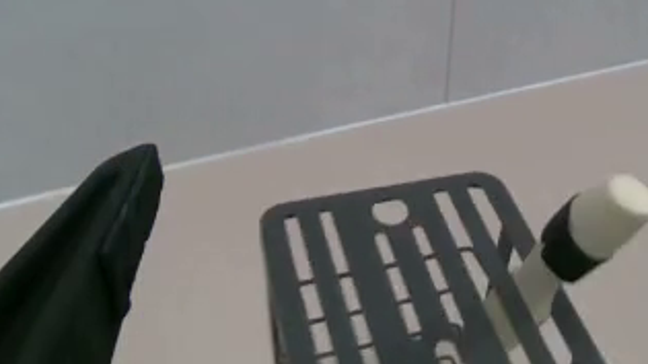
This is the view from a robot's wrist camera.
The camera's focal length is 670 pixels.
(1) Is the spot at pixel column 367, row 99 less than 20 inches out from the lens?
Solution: Nope.
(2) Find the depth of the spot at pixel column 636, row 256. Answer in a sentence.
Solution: From where the picture was taken, the spot at pixel column 636, row 256 is about 22.8 inches away.
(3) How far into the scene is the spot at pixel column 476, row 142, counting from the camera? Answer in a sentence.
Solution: The spot at pixel column 476, row 142 has a depth from the camera of 29.4 inches.
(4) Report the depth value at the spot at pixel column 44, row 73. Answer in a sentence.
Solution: In camera coordinates, the spot at pixel column 44, row 73 has a depth of 24.4 inches.
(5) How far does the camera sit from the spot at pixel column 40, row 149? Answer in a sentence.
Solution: The scene depth at the spot at pixel column 40, row 149 is 25.6 inches.
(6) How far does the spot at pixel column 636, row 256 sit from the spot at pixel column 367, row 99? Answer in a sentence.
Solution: The spot at pixel column 367, row 99 and the spot at pixel column 636, row 256 sit about 13.3 inches from each other.
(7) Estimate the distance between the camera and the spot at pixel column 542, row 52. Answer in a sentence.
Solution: The spot at pixel column 542, row 52 appears at a camera distance of 31.7 inches.
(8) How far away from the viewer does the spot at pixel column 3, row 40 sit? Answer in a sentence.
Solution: The spot at pixel column 3, row 40 appears at a camera distance of 23.4 inches.
